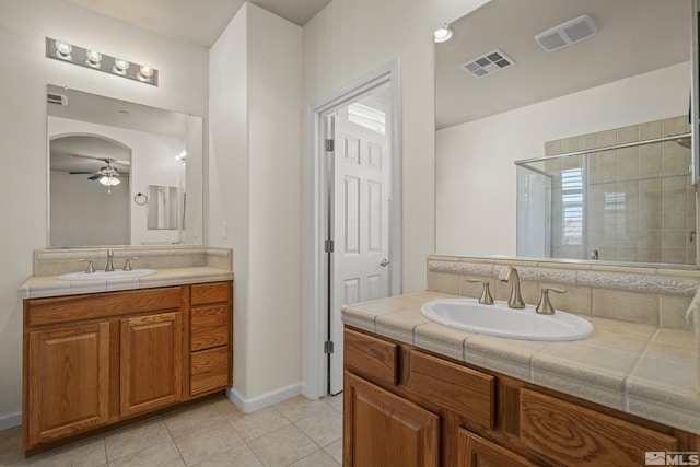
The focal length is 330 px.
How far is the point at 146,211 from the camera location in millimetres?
2553

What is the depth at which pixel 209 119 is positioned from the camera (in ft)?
9.19

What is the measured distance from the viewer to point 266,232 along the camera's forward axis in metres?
2.31

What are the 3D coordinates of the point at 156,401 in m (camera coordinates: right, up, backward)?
(-1.18, -1.03, -2.04)

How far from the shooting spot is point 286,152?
95.8 inches

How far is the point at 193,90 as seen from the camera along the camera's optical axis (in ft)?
9.07

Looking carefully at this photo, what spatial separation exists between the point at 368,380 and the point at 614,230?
0.98 meters

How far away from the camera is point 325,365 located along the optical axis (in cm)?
243

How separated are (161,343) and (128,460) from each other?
0.60m

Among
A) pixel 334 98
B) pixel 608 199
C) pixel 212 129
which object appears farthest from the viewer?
pixel 212 129

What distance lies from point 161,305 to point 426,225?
168cm

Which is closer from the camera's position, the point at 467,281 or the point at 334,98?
the point at 467,281

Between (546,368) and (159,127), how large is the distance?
2.92 metres

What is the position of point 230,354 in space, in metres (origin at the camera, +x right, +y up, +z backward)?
(-0.85, -0.86, -2.35)

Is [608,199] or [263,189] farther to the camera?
[263,189]

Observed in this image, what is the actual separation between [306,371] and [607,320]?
1925 millimetres

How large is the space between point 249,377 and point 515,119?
2.13 metres

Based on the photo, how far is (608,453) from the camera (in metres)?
0.65

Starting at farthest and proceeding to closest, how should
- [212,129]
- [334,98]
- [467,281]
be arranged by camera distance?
1. [212,129]
2. [334,98]
3. [467,281]

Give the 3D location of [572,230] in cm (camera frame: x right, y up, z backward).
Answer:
(81, 1, -121)

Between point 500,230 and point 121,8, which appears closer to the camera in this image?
point 500,230

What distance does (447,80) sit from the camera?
5.15 ft

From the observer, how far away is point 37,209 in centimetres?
213
